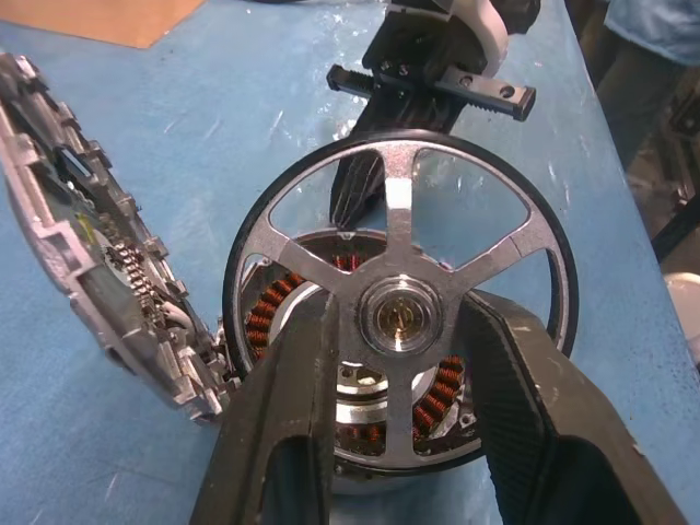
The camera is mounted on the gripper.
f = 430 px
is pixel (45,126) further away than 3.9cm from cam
Yes
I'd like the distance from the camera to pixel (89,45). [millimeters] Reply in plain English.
The distance between the lens and pixel (89,45) is 317mm.
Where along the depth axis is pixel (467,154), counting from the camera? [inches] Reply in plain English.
The depth of pixel (467,154) is 3.8in.
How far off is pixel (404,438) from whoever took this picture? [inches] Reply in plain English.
Measured from the camera, pixel (404,438) is 3.9in away.
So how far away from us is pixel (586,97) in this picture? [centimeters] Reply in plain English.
Pixel (586,97) is at a depth of 33.9cm.
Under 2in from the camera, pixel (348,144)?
No
